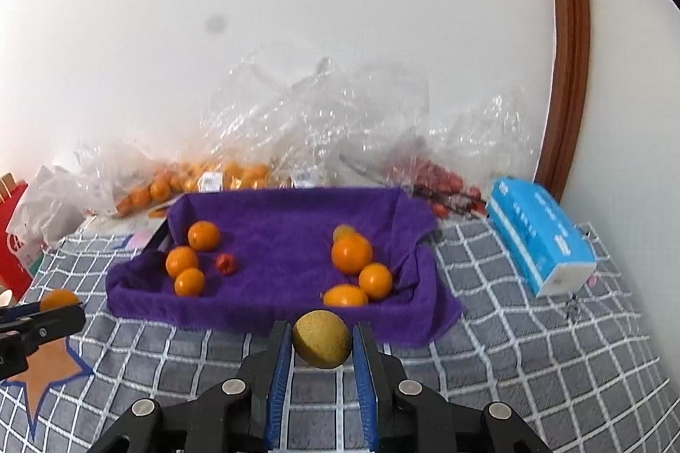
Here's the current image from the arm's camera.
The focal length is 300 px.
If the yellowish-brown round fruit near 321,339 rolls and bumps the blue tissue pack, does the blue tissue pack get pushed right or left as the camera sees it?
Right.

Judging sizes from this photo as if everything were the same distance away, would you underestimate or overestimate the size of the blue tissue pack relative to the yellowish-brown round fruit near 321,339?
Underestimate.

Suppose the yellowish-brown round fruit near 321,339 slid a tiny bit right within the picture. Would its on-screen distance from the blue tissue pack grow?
No.

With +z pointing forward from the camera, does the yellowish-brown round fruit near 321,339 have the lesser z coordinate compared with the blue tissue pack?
Yes.

